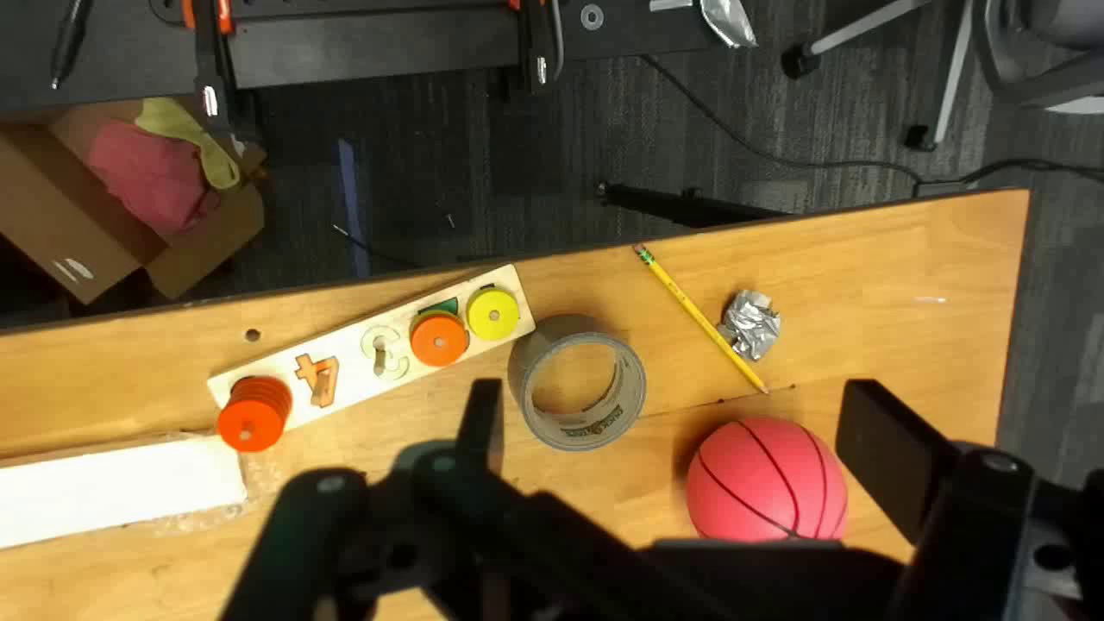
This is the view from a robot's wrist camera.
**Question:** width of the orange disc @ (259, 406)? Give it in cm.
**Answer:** 3.6 cm

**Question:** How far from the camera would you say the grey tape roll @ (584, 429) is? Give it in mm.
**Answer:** 467 mm

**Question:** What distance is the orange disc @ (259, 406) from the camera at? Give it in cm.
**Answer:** 39.5 cm

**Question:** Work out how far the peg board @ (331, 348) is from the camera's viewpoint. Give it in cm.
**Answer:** 42.4 cm

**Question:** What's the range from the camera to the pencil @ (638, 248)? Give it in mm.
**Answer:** 464 mm

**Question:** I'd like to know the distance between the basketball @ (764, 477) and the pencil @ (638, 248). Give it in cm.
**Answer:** 18.4 cm

